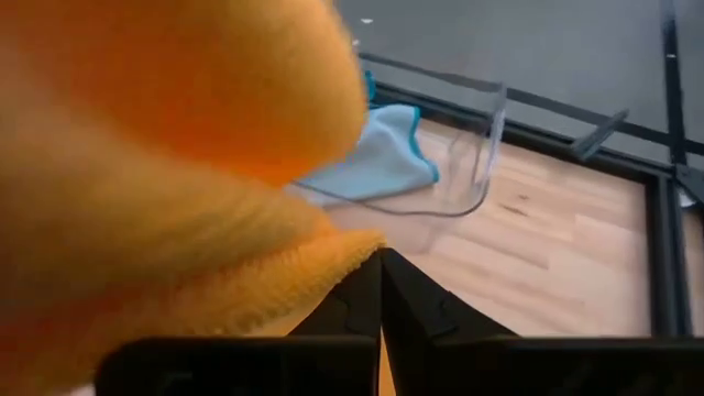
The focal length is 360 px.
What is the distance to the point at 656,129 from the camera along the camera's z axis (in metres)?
1.598

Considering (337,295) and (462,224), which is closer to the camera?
(337,295)

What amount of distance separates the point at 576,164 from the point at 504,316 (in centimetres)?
20.6

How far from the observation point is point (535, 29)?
1900mm

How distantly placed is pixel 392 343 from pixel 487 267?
28.6cm

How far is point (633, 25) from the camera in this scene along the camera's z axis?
76.61 inches

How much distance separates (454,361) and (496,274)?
31.8 centimetres

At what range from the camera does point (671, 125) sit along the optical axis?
1608 millimetres

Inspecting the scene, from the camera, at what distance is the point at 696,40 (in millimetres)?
1898

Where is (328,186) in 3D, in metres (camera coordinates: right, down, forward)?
(-0.021, -0.015, 0.365)

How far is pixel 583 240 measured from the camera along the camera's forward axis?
0.359m

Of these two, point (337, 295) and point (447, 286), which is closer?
point (337, 295)

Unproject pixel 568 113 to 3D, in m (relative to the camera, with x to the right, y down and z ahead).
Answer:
(1.008, -0.399, 1.623)

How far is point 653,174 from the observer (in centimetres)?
38.1

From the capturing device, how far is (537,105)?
5.392ft

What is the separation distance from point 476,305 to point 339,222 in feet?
0.493

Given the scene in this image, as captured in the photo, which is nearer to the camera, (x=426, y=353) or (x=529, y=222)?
(x=426, y=353)
